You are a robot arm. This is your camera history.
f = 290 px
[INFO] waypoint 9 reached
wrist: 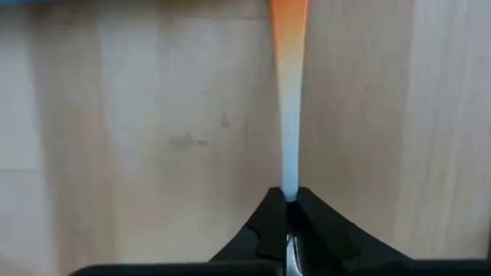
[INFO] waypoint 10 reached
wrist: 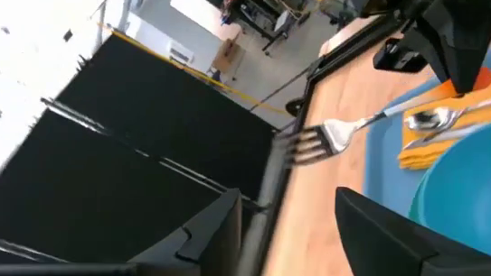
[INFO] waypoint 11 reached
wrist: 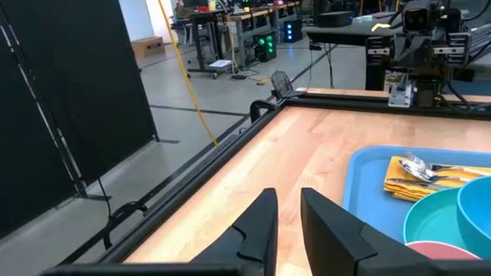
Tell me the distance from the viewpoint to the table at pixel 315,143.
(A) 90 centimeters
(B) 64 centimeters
B
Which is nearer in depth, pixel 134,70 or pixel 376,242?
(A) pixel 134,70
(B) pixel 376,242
B
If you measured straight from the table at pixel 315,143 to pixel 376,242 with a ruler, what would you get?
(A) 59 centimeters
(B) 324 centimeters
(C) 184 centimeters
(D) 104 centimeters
A
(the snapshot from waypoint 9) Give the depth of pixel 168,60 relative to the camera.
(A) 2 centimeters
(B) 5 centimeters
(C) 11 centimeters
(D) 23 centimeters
C
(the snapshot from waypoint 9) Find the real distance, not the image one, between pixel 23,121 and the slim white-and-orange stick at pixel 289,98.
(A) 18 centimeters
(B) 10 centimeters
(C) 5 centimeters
B
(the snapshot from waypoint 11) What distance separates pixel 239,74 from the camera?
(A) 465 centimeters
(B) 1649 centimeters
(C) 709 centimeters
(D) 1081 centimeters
A
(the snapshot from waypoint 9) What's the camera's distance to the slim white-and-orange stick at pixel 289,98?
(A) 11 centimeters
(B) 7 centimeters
A
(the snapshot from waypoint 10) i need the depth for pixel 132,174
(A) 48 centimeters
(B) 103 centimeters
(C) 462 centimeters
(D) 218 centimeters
D
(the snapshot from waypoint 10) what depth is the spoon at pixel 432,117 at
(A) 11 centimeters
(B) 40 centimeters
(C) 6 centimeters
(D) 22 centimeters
B
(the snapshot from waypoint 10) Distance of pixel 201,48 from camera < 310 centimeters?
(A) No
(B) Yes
A
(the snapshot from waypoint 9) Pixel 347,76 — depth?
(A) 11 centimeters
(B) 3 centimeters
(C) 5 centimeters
A
